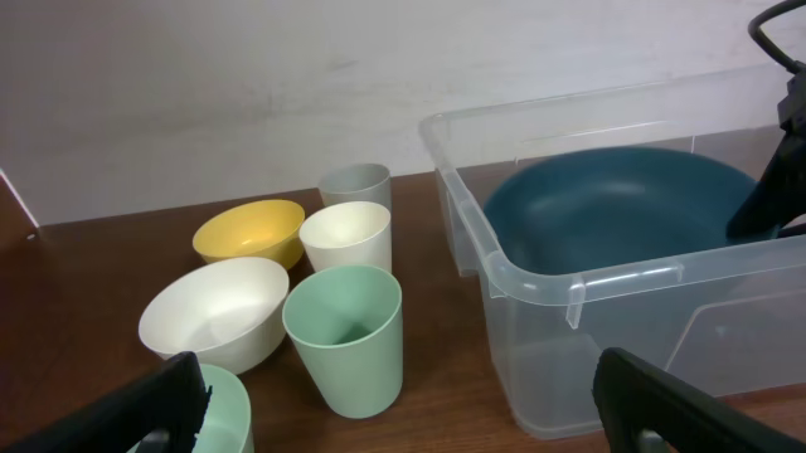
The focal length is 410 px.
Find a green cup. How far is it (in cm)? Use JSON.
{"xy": [343, 313], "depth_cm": 29.6}
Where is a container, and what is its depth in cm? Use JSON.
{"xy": [700, 310], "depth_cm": 19.0}
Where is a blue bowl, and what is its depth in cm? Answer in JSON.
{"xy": [611, 206], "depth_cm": 37.9}
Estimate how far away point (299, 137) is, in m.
0.581
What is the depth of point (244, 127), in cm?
56.9
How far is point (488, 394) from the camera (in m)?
0.272
